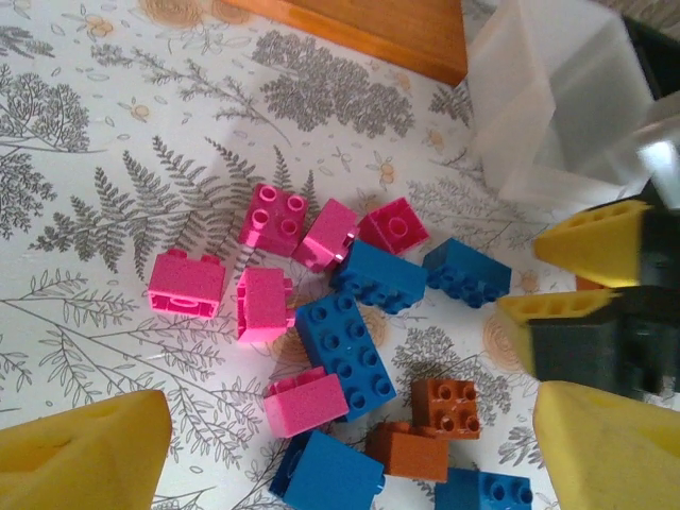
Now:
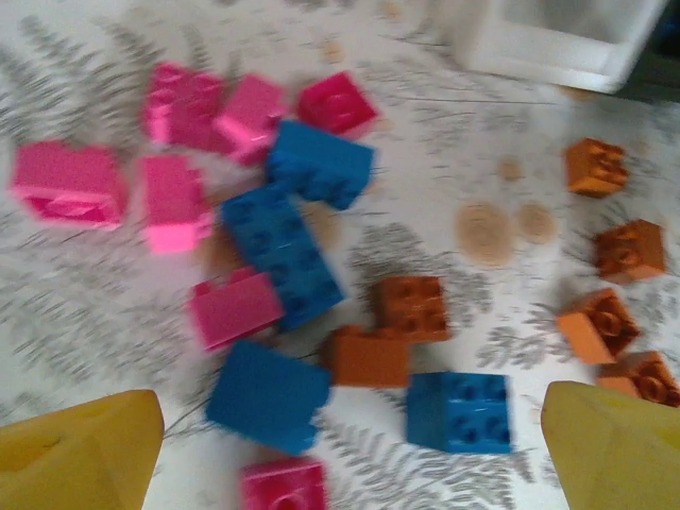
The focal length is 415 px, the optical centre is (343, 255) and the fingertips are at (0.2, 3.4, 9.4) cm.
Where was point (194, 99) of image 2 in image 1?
[286, 217]
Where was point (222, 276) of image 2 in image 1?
[292, 367]
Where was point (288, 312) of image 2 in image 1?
[351, 408]
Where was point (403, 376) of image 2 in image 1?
[443, 472]
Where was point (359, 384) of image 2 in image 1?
[406, 476]
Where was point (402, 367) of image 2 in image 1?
[442, 463]
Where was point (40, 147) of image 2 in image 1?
[171, 257]
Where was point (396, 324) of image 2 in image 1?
[437, 423]
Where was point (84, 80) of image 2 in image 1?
[193, 190]
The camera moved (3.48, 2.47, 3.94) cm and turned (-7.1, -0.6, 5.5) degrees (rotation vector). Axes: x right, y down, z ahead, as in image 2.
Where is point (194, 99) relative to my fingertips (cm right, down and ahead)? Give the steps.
In image 1: (286, 217)
Lens distortion: small
With the camera's turn undone = (286, 217) rotated by (7.1, 0.6, -5.5) degrees = (283, 170)
Disparity in x = 283 − 194 = 89 px
Pixels from centre = 283 − 343 = -60 px
Depth = (focal length × move right − pixels from centre × move ahead) ÷ disparity = (415 × 3.48 − (-60) × 3.94) ÷ 89 = (1444.2 − (-236.4)) ÷ 89 = 1680.6 ÷ 89 = 18.9 cm
Right of the camera = (x − centre x) × depth ÷ focal length = (194 − 343) × 18.9 ÷ 415 = -6.8 cm
Down from the camera = (y − centre y) × depth ÷ focal length = (99 − 255) × 18.9 ÷ 415 = -7.1 cm
From the fingertips = (right, down, depth) − fingertips = (-6.8, -7.1, 18.9) − (0.2, 3.4, 9.4) = (-7.0, -10.5, 9.5) cm
Would closing now pinch that exact spot? no
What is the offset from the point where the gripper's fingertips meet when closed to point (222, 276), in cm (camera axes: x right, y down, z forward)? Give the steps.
In image 1: (292, 367)
Lens distortion: small
With the camera's turn undone = (292, 367) rotated by (7.1, 0.6, -5.5) degrees = (306, 317)
Disparity in x = 306 − 222 = 84 px
Pixels from centre = 306 − 343 = -37 px
Depth = (focal length × move right − pixels from centre × move ahead) ÷ disparity = (415 × 3.48 − (-37) × 3.94) ÷ 84 = (1444.2 − (-145.78)) ÷ 84 = 1589.98 ÷ 84 = 18.9 cm
Right of the camera = (x − centre x) × depth ÷ focal length = (222 − 343) × 18.9 ÷ 415 = -5.5 cm
Down from the camera = (y − centre y) × depth ÷ focal length = (276 − 255) × 18.9 ÷ 415 = 1.0 cm
From the fingertips = (right, down, depth) − fingertips = (-5.5, 1.0, 18.9) − (0.2, 3.4, 9.4) = (-5.7, -2.4, 9.5) cm
Would closing now pinch that exact spot? no
